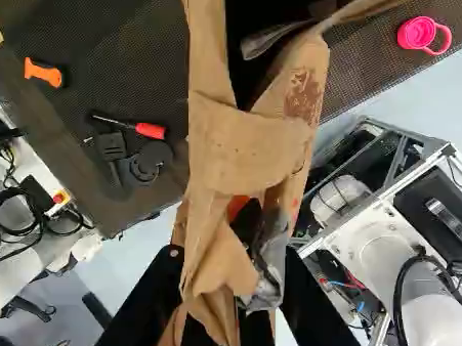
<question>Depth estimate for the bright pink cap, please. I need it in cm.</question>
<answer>39.9</answer>
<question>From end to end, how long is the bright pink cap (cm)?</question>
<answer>9.1</answer>
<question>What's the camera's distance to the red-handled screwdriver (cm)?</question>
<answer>50.5</answer>
